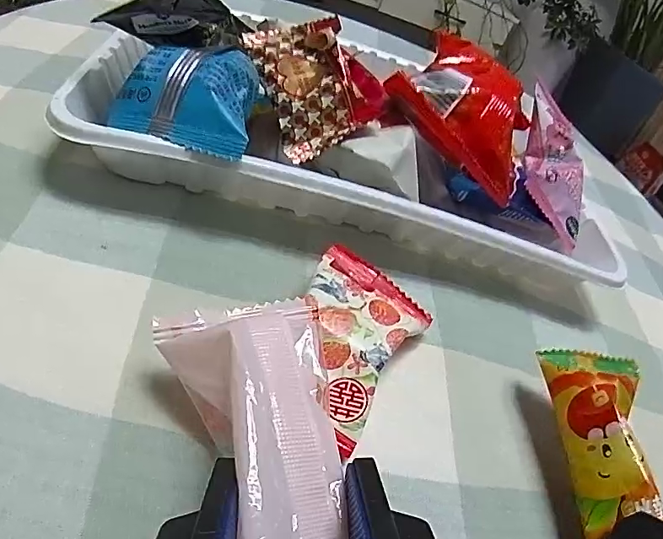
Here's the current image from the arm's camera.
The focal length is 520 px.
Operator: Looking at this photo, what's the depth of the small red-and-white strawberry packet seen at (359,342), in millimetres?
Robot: I'd estimate 171 mm.
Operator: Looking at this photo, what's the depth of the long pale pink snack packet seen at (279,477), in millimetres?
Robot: I'd estimate 108 mm.
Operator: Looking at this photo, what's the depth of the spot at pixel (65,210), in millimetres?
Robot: I'd estimate 187 mm.
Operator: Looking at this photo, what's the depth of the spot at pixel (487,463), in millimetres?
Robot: I'd estimate 171 mm.
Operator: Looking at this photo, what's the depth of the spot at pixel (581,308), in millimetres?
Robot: I'd estimate 276 mm.
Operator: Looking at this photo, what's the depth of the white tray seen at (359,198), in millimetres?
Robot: I'd estimate 206 mm.
